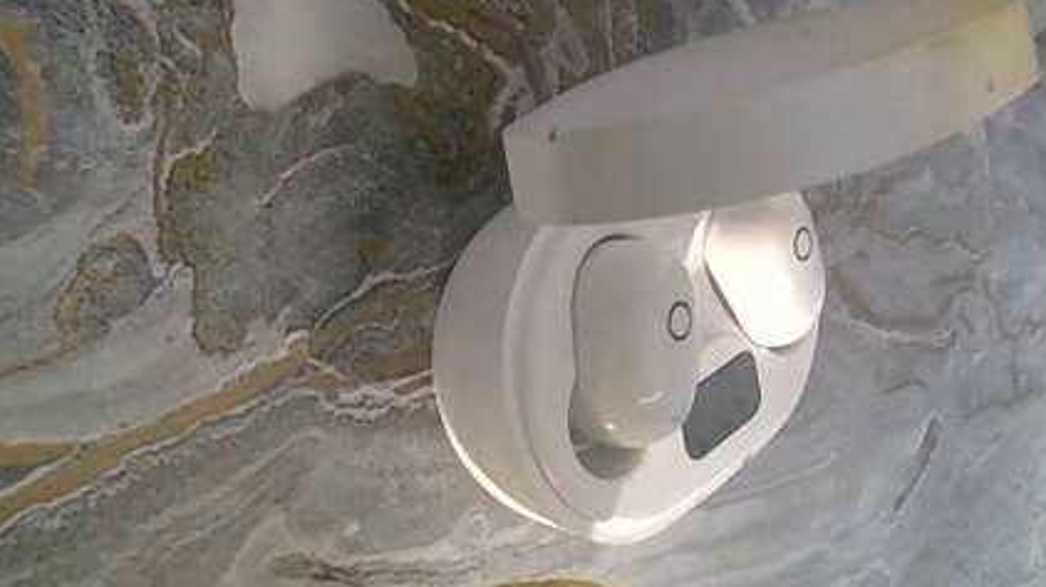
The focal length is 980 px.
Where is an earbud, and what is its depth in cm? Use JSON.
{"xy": [638, 325], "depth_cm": 9.8}
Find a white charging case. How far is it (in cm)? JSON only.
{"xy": [707, 132], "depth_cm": 7.5}
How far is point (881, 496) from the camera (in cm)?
18.0
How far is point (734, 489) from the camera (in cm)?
14.8
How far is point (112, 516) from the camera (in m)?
0.08
